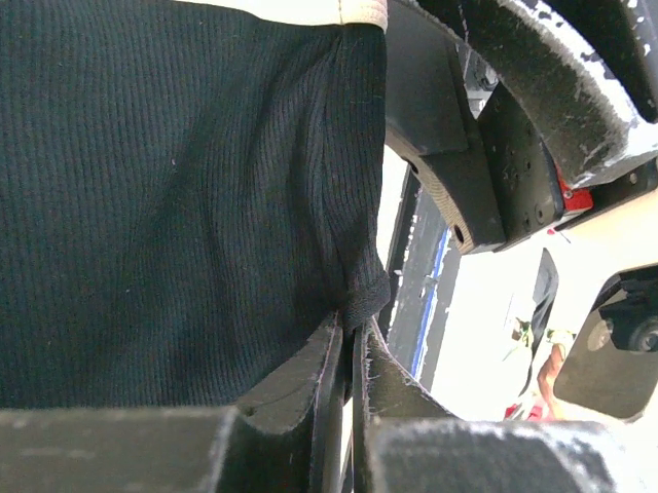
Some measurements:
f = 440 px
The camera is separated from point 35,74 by 11.4 cm.
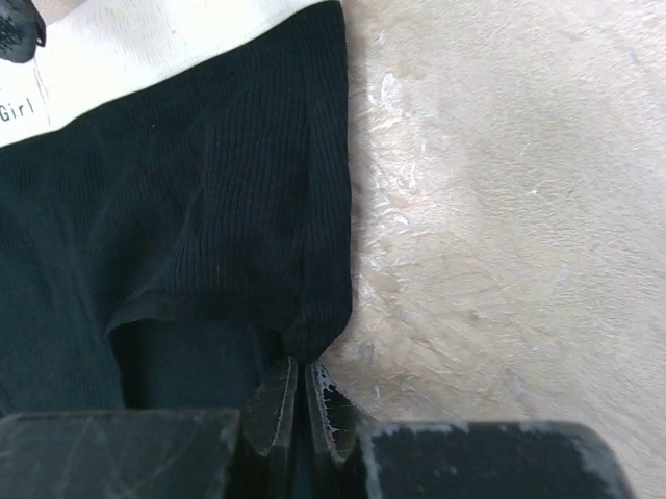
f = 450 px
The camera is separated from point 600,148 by 12.0 cm.
